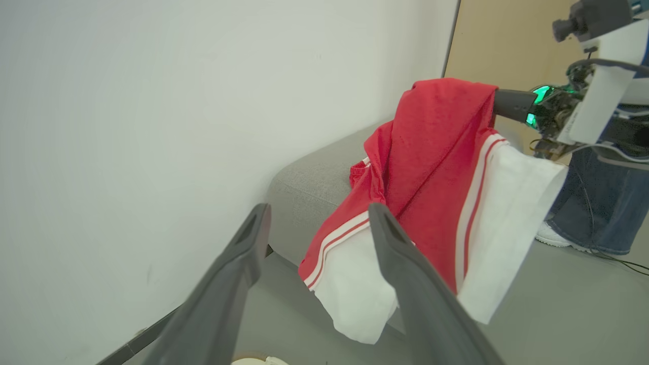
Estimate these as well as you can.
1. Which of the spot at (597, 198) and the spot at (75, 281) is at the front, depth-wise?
the spot at (75, 281)
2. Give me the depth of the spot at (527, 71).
The spot at (527, 71) sits about 132.9 cm away.
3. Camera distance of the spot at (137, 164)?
Its depth is about 42.5 cm.
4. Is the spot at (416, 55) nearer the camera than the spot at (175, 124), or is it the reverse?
the spot at (175, 124)
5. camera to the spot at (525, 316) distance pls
Roughly 64.9 cm from the viewpoint.
